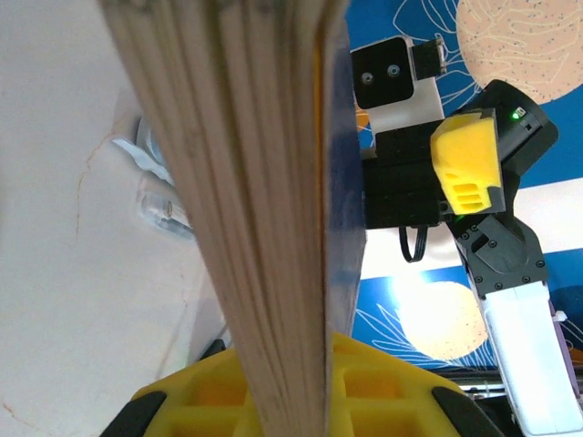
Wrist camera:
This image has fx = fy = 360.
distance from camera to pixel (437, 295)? approx. 60.9 centimeters
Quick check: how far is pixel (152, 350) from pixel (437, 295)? approx. 45.5 centimeters
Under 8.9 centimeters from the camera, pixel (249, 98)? yep
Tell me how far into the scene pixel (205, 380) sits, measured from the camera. approx. 7.0 centimeters
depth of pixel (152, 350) approx. 41.4 centimeters
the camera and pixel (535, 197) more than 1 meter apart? nope
